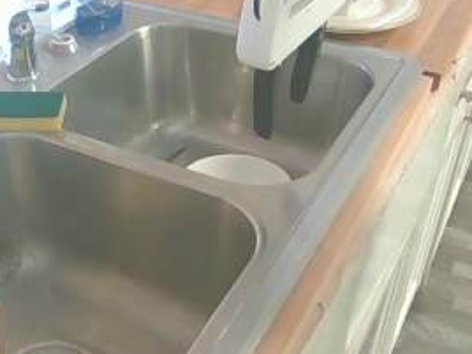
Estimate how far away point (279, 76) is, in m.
0.661
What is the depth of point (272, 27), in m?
0.591
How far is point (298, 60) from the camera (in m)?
0.747
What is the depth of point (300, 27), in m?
0.645
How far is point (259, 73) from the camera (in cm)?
66.2
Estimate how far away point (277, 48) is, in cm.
61.1
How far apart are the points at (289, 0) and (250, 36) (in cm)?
4.5
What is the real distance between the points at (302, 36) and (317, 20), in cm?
3.8
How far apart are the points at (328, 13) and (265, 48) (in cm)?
14.1
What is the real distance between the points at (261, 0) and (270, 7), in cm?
1.0
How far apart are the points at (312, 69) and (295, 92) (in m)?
0.035
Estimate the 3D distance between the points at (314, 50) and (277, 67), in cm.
10.2
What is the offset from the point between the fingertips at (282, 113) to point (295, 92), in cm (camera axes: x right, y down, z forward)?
1.9, -2.4, 2.6
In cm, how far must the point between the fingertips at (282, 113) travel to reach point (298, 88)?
4.1
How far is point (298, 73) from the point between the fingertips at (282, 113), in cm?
5.0
